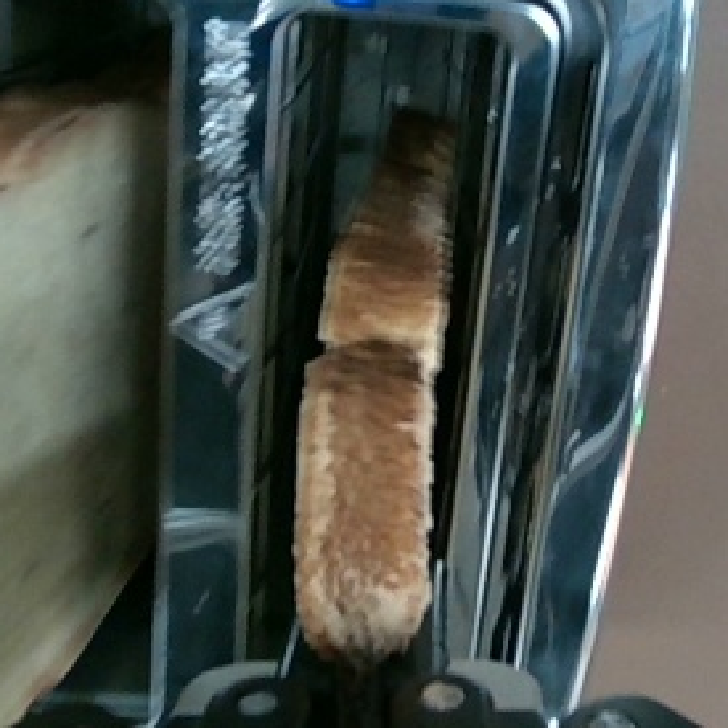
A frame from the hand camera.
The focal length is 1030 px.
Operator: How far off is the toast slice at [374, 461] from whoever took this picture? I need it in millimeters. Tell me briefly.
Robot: From the lens, the toast slice at [374, 461] is about 130 millimeters away.
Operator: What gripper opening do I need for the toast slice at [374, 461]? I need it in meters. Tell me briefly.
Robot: The span of the toast slice at [374, 461] from edge to edge is 0.017 meters.
